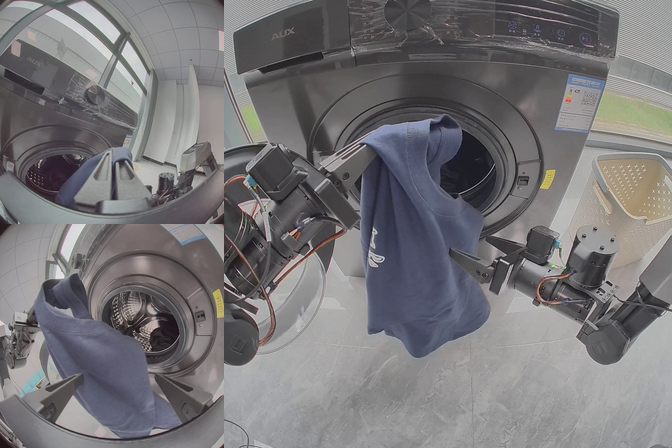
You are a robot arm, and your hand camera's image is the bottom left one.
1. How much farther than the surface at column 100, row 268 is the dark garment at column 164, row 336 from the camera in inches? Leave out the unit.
5.1
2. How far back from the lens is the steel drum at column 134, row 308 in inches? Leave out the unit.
19.2
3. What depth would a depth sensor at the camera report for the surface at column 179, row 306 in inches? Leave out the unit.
4.4
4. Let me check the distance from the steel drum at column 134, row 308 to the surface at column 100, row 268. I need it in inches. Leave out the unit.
14.7
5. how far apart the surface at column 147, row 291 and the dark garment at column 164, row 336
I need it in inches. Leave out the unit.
9.6
